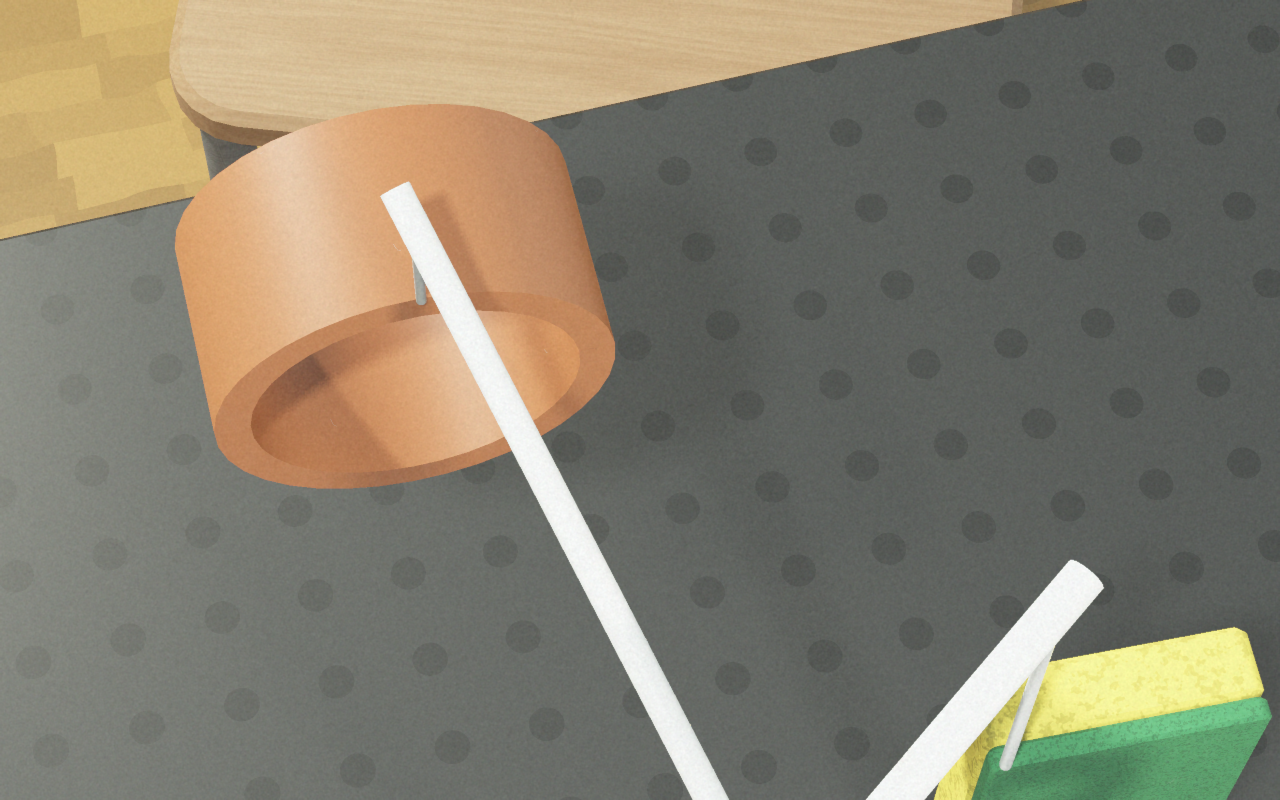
Which is further off, the spot at pixel (278,183) or the spot at pixel (962,350)?
the spot at pixel (962,350)
Determine whether the spot at pixel (906,239) or the spot at pixel (619,605) is closer to the camera.
the spot at pixel (619,605)
Identify the one closer to the camera: the spot at pixel (940,293) or the spot at pixel (427,209).
the spot at pixel (427,209)
distance from camera to the spot at pixel (1269,593)?
about 109 centimeters
Give me the direct distance from the spot at pixel (427,209) to the spot at pixel (1269,593).
about 46 centimeters
